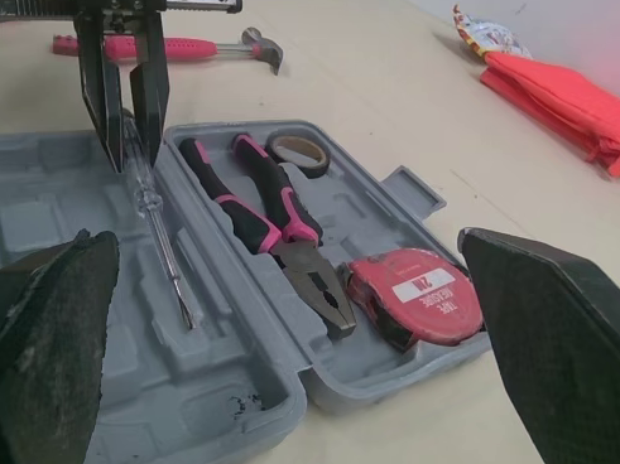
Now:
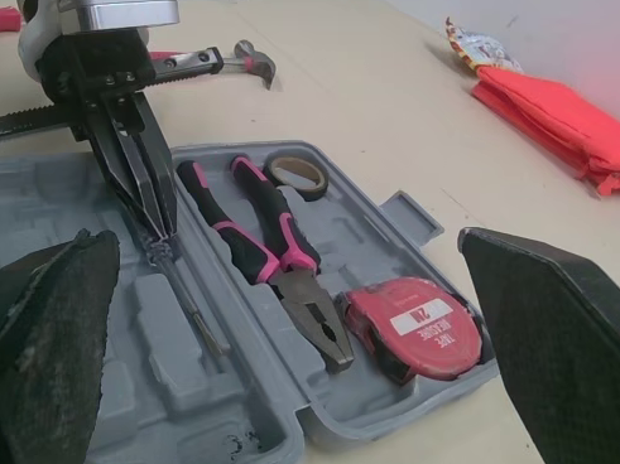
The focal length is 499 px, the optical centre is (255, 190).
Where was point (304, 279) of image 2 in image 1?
[306, 249]
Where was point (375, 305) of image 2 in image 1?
[377, 274]
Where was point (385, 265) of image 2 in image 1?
[387, 238]
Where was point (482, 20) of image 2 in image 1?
[490, 8]
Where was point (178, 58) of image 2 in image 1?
moved
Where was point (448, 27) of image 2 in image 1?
[456, 14]
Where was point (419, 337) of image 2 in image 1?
[422, 304]
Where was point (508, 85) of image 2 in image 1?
[515, 69]
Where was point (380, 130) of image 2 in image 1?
[385, 113]
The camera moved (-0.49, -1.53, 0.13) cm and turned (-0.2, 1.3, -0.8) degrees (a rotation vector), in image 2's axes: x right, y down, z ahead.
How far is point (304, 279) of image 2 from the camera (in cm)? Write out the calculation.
Same point in image 1: (306, 249)
Lens distortion: small
With the camera's turn undone = (306, 249) rotated by (0.2, -1.3, 0.8) degrees = (294, 248)
Parallax in y = 248 - 279 = -31 px
Pixels from centre = 248 - 190 = 58 px
Depth = (focal length × move down - pixels from centre × move ahead) / parallax = (499 × (-1.53) - 58 × 0.13) / (-31) = (-763.47 - 7.54) / (-31) = -771.01 / (-31) = 24.9 cm
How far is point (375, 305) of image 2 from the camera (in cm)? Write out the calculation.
Same point in image 1: (377, 274)
Lens distortion: small
With the camera's turn undone = (377, 274) rotated by (0.2, -1.3, 0.8) degrees = (364, 273)
Parallax in y = 273 - 305 = -32 px
Pixels from centre = 273 - 190 = 83 px
Depth = (focal length × move down - pixels from centre × move ahead) / parallax = (499 × (-1.53) - 83 × 0.13) / (-32) = (-763.47 - 10.79) / (-32) = -774.26 / (-32) = 24.2 cm
